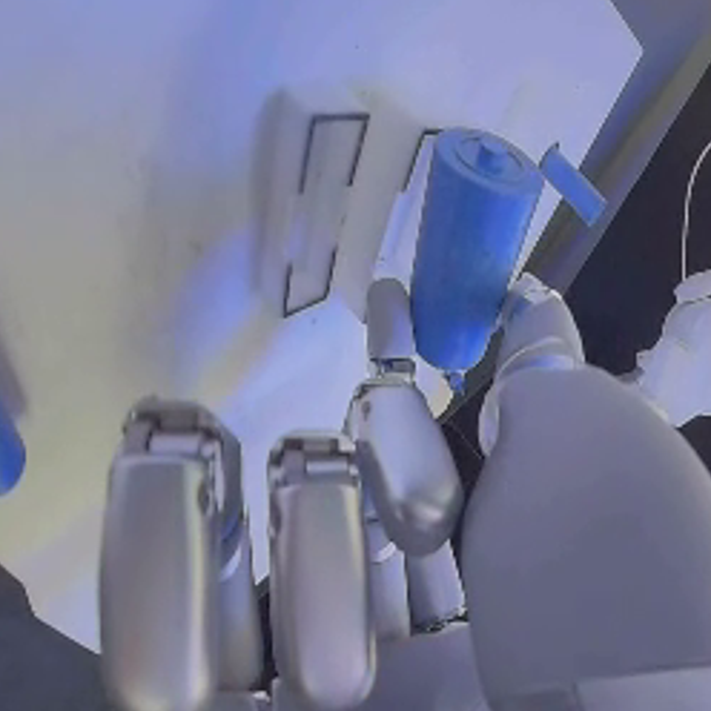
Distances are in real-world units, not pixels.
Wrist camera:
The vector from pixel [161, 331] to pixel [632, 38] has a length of 0.30 meters.
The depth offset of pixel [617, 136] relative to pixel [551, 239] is -0.06 meters.
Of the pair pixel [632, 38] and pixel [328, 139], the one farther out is pixel [632, 38].
